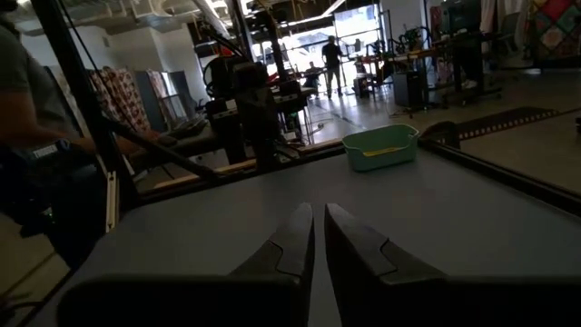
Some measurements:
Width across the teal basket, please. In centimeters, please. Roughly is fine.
My estimate is 15 cm.
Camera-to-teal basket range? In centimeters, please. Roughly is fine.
Depth: 62 cm.
